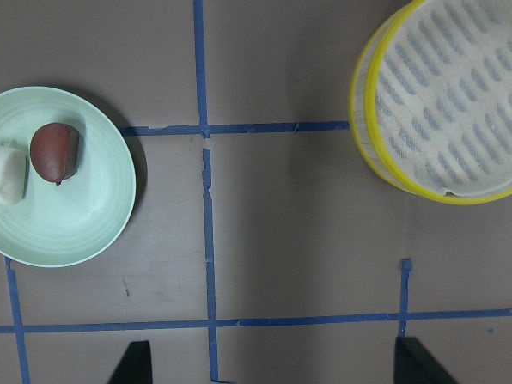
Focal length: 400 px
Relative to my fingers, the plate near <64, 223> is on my left.
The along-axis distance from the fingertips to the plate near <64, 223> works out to 31.0cm.
